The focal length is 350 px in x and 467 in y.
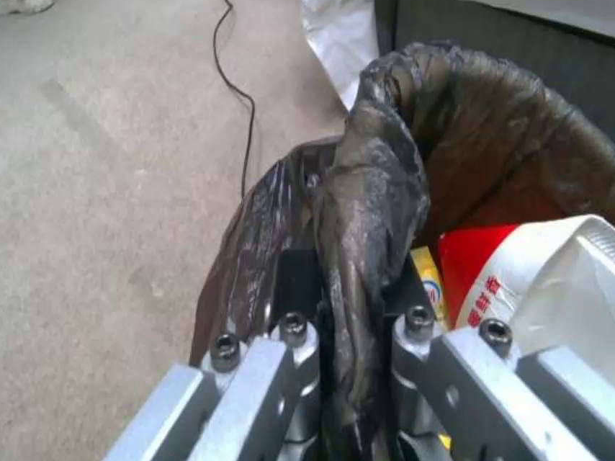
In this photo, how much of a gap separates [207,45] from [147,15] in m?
0.316

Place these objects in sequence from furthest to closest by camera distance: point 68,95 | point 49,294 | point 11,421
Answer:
point 68,95
point 49,294
point 11,421

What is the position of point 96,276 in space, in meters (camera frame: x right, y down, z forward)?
(-0.393, 0.064, 0.648)

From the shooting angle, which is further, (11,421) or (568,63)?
(568,63)

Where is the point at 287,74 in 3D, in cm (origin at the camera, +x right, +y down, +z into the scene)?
(-5.5, -33.0, 98.8)

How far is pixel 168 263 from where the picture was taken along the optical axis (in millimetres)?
660

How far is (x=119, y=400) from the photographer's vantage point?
529 millimetres

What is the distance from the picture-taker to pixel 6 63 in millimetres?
1078

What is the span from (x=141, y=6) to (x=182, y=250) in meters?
0.947

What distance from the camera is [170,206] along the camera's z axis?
28.97 inches

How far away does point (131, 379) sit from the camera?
544mm

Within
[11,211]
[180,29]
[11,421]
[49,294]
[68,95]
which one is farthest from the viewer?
[180,29]

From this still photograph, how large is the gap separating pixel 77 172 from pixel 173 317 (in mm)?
420

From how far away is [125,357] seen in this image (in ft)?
1.846

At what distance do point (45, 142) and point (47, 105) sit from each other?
13.9cm

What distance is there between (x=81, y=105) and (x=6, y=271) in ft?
1.399

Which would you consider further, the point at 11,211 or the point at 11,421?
the point at 11,211

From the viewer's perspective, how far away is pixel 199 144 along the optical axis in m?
0.839

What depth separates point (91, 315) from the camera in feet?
1.985

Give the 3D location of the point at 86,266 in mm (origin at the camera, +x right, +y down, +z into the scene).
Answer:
(-419, 52, 659)

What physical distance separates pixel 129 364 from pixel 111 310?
0.319 ft

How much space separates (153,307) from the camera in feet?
2.003

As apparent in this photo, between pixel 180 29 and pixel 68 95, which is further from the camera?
pixel 180 29
